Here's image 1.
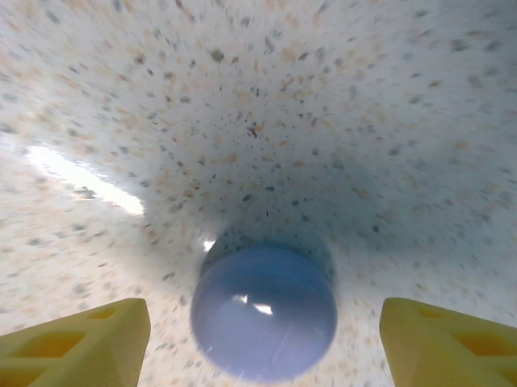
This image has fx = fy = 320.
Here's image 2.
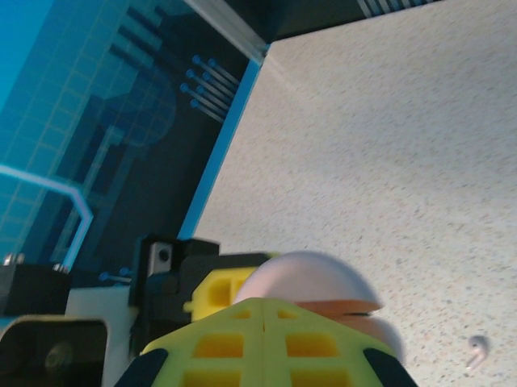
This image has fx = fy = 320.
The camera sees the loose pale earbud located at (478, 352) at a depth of 33.0cm.
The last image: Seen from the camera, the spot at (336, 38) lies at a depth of 63.4cm.
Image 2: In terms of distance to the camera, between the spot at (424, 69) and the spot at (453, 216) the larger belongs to the spot at (424, 69).
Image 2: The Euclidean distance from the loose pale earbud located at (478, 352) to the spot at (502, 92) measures 31.5cm.
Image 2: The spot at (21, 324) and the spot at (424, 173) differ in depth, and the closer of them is the spot at (21, 324).
